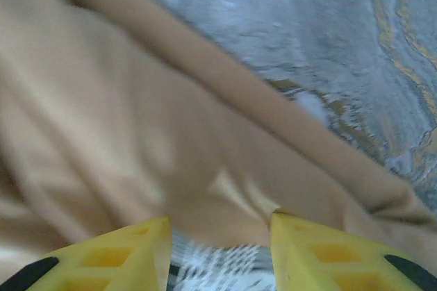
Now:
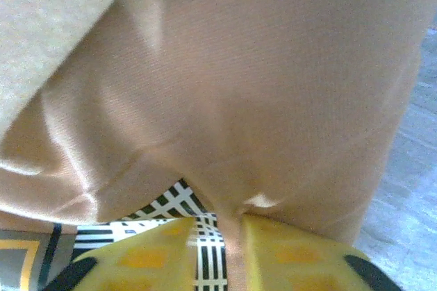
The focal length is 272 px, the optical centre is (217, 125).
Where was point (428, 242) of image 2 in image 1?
out of view
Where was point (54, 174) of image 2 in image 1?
out of view
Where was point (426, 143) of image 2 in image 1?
out of view
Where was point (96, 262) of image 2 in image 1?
on the gripper
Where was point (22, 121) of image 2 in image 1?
out of view
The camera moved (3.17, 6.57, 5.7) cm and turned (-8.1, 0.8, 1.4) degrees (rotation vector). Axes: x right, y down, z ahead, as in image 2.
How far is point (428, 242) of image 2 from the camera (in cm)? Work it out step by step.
Match in image 1: out of view, so can't triangulate
Depth ≈ 8.1 cm
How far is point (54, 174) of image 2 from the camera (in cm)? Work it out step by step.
Match in image 1: out of view, so can't triangulate
Depth ≈ 7.7 cm
